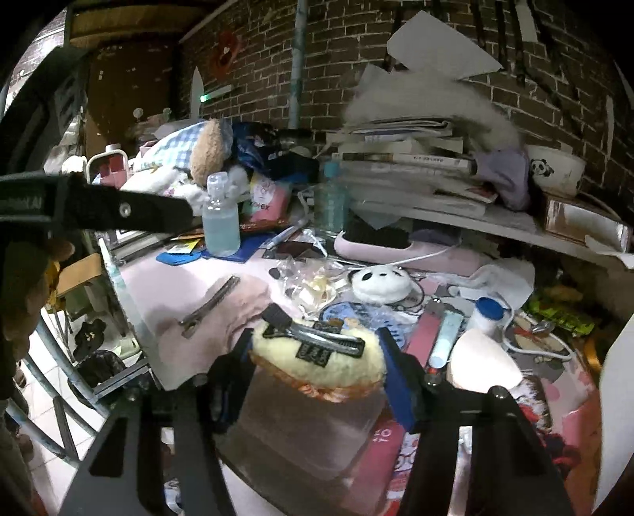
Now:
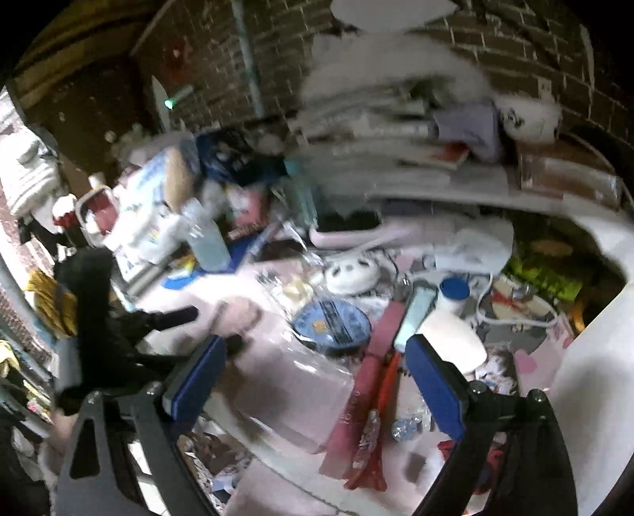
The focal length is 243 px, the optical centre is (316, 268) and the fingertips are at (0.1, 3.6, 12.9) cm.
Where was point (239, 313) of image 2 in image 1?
[251, 296]
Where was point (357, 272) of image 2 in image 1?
[391, 280]
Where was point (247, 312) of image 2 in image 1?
[261, 298]
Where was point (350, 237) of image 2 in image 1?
[378, 252]
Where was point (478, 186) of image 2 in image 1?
[508, 223]
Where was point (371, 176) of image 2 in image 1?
[407, 197]
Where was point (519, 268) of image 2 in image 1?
[536, 307]
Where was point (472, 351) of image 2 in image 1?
[508, 372]
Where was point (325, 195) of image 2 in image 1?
[355, 208]
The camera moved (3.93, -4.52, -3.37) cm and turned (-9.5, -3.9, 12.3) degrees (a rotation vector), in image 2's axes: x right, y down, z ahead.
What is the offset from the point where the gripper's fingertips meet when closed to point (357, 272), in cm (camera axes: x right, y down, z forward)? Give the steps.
In image 1: (391, 280)
Lens distortion: small
Corrected for the turn = (391, 280) rotated by (9.5, 3.9, -12.3) degrees = (407, 221)
Disparity in y = 221 − 272 = -51 px
Pixels from centre = 221 − 268 = -47 px
Depth = (focal length × move down − pixels from centre × move ahead) ÷ disparity = (243 × (-4.52) − (-47) × (-3.37)) ÷ (-51) = (-1098.36 − 158.39) ÷ (-51) = -1256.75 ÷ (-51) = 24.6 cm
Right of the camera = (x − centre x) × depth ÷ focal length = (357 − 316) × 24.6 ÷ 243 = 4.2 cm
Down from the camera = (y − centre y) × depth ÷ focal length = (272 − 268) × 24.6 ÷ 243 = 0.4 cm
From the fingertips = (right, down, depth) − fingertips = (4.2, 0.4, 24.6) − (0.1, 3.6, 12.9) = (4.1, -3.2, 11.7) cm
Between the fingers? no
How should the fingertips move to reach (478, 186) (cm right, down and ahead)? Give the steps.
In image 1: (508, 223)
Lens distortion: too large to triangulate
Depth ≈ 22.3 cm
Right of the camera ≈ 18.6 cm
Down from the camera ≈ -9.5 cm
From the fingertips = (right, down, depth) − fingertips = (18.6, -9.5, 22.3) − (0.1, 3.6, 12.9) = (18.5, -13.1, 9.4) cm
Between the fingers? no
